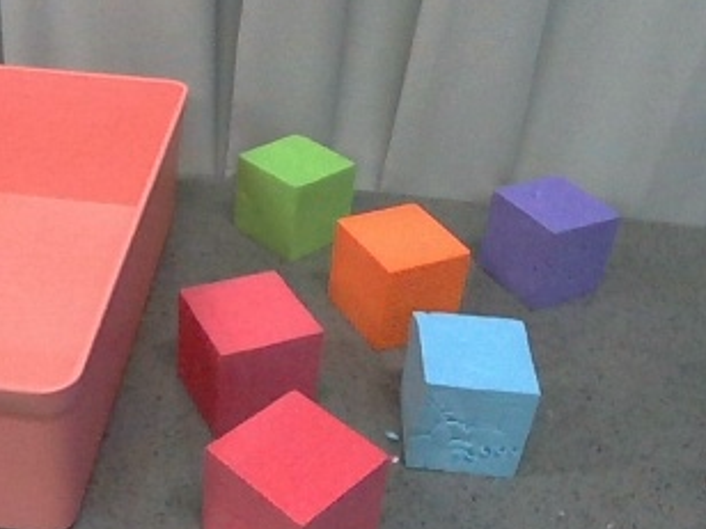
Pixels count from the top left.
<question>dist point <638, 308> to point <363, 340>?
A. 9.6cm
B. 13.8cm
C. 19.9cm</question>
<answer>C. 19.9cm</answer>
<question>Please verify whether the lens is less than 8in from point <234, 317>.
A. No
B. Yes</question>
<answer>A. No</answer>
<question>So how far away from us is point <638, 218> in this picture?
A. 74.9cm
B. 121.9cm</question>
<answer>A. 74.9cm</answer>
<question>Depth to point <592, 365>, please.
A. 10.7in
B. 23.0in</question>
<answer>B. 23.0in</answer>
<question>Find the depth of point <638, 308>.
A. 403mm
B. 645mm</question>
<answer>B. 645mm</answer>
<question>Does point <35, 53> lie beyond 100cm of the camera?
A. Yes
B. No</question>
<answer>B. No</answer>
